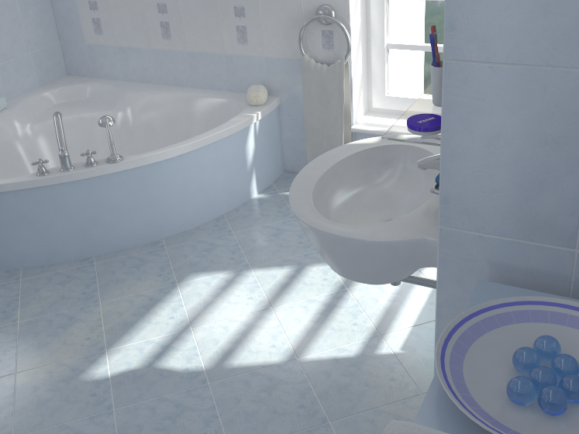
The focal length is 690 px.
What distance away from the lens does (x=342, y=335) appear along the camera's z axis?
264cm

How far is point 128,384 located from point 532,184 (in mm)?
1755

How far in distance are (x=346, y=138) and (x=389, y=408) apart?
1702 mm

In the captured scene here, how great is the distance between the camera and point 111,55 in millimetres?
4152

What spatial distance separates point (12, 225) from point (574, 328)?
264 cm

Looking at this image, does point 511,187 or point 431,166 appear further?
point 431,166

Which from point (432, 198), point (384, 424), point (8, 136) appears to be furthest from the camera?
point (8, 136)

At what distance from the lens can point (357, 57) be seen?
3.50 m

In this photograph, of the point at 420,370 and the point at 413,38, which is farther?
the point at 413,38

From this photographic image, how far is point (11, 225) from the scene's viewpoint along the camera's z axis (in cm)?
312

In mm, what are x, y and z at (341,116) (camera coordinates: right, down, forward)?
(268, -518, 3526)

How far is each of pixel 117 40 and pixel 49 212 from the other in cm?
141

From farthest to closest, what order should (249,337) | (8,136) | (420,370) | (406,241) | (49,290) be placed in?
(8,136)
(49,290)
(249,337)
(420,370)
(406,241)

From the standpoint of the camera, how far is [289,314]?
109 inches

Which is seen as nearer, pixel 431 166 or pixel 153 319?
pixel 431 166

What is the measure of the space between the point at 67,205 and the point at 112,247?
306 millimetres

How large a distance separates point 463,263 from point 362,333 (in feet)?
4.36

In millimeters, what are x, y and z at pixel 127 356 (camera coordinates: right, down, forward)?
(-613, 528, 2624)

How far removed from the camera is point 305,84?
3546mm

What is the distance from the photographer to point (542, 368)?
1021 millimetres

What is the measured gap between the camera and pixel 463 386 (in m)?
1.03

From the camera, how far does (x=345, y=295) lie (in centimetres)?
286

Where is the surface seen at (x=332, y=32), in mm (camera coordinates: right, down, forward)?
(214, -923, 3416)
